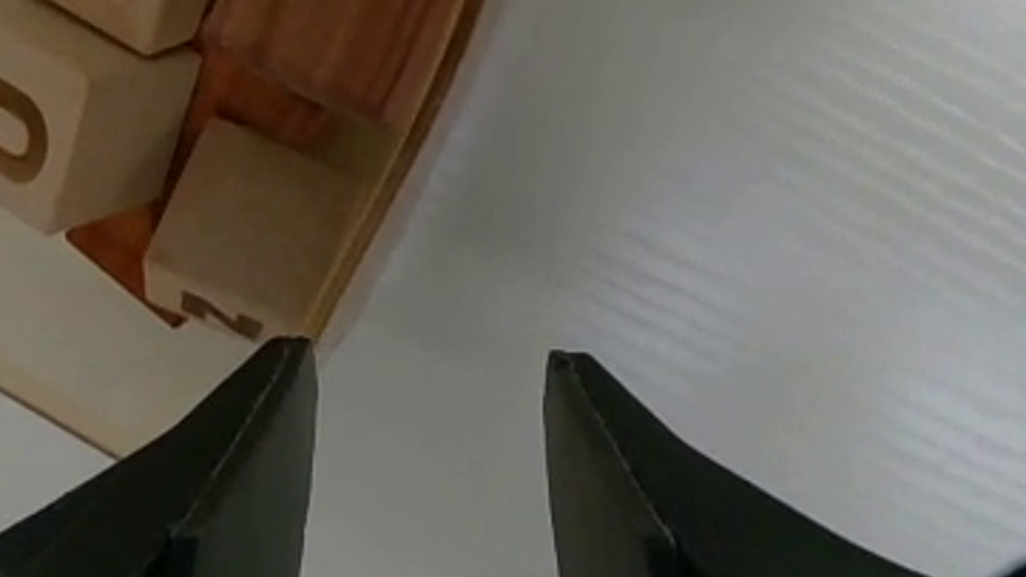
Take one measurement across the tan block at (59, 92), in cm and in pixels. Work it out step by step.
Physical size ≈ 3.3 cm
Endpoints: (18, 217), (83, 23)
Size in the image = √((83 − 18)² + (217 − 23)²) = 205 px
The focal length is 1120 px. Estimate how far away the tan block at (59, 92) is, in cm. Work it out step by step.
Depth = focal length × physical size ÷ size in the image = 1120 × 3.3 ÷ 205 = 18.0 cm
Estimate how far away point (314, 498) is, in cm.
26.8
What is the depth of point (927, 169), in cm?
19.8
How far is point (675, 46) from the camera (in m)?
0.203
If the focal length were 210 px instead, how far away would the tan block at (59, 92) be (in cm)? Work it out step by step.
Depth = focal length × physical size ÷ size in the image = 210 × 3.3 ÷ 205 = 3.4 cm
